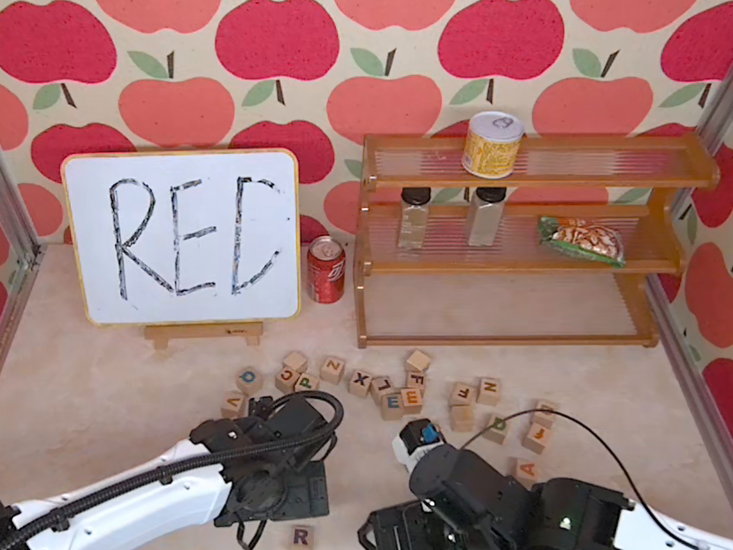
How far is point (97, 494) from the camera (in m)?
0.49
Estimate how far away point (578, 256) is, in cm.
95.9
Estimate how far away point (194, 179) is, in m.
0.95
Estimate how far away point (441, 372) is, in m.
1.05
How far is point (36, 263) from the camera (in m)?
1.23
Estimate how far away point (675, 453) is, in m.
0.97
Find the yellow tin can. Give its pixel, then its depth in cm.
(489, 154), 88.3 cm
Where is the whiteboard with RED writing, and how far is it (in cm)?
(169, 237), 99.2 cm
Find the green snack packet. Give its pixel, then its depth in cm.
(597, 241), 95.2 cm
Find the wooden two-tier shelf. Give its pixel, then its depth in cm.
(566, 249), 96.5 cm
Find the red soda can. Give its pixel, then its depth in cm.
(326, 259), 106.9 cm
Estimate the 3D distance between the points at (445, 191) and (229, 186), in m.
0.43
